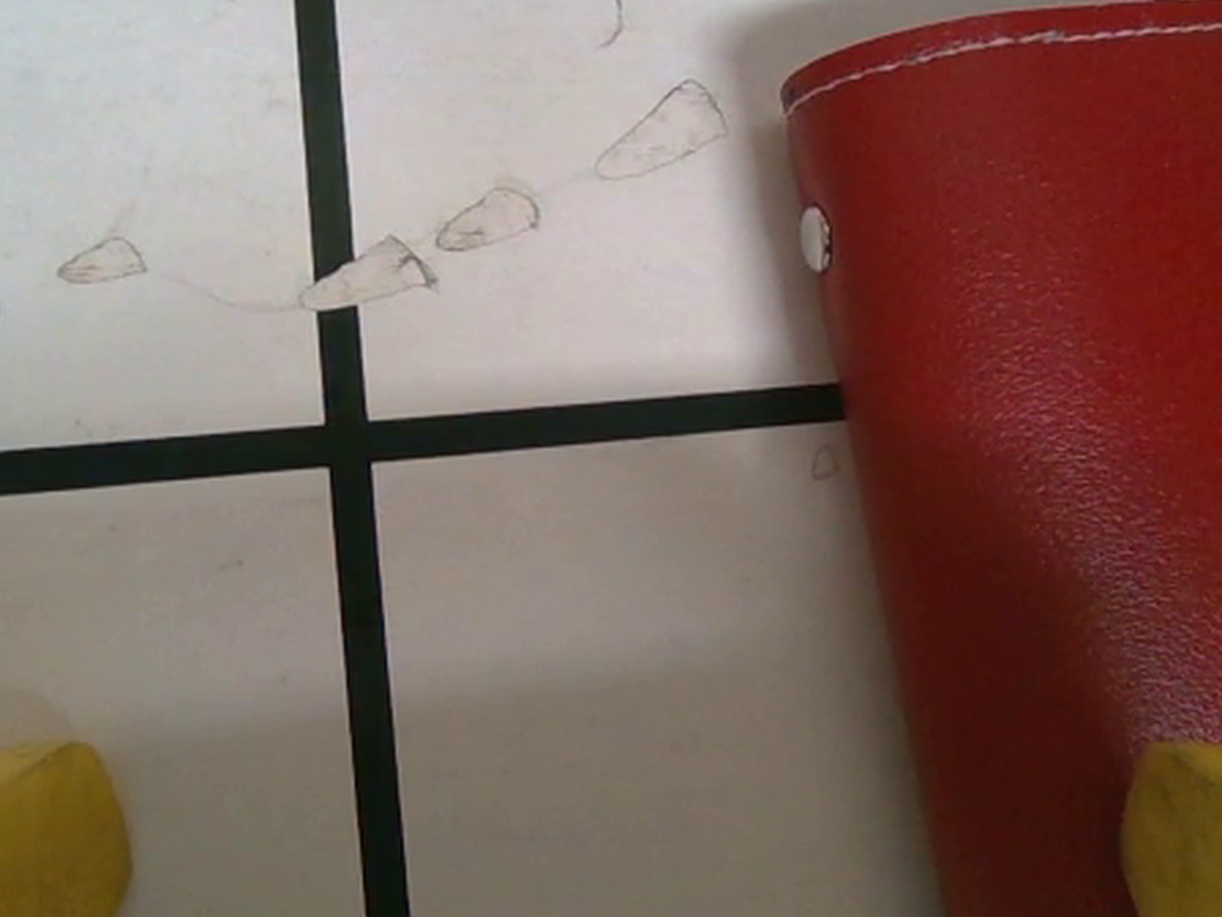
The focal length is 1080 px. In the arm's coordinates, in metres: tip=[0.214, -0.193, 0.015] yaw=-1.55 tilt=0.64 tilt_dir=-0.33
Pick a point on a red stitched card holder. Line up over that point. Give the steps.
Red stitched card holder: at (1152, 271)
Where the gripper would land: (587, 770)
Offset right in the picture ≈ 0.050 m
Offset up in the picture ≈ 0.047 m
Picture right, in the arm's axes = (cos(yaw), sin(yaw)) = (cos(-1.55), sin(-1.55)) = (0.021, -1.000)
Picture up, in the arm's axes = (-sin(yaw), cos(yaw)) = (1.000, 0.021)
Move = offset right * picture right + offset up * picture up = 0.050 * (0.021, -1.000) + 0.047 * (1.000, 0.021) = (0.048, -0.049) m
New position = tip + move = (0.214, -0.193) + (0.048, -0.049) = (0.262, -0.242) m
Distance to move = sqrt(0.048^2 + (-0.049)^2) = 0.069 m
Lined up already (within 0.02 m)? 0.069 >= 0.02, so no
